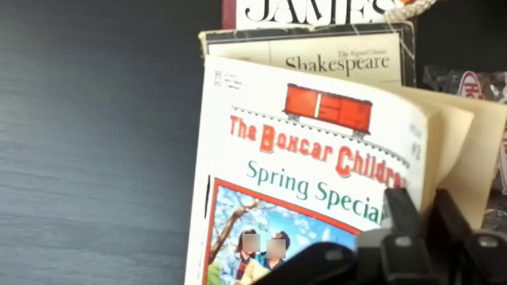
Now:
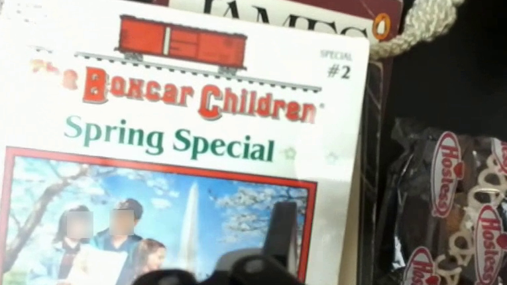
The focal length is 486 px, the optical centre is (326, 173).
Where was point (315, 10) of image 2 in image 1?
out of view
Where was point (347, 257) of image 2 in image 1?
hidden
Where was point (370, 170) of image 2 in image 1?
hidden
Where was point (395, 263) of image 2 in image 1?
hidden
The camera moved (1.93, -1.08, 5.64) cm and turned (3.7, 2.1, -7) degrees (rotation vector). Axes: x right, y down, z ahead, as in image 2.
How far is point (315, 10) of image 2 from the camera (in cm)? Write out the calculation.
In image 1: out of view, so can't triangulate
Depth ≈ 21.3 cm
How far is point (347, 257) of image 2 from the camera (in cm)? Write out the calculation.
In image 1: hidden, so can't triangulate
Depth ≈ 20.5 cm
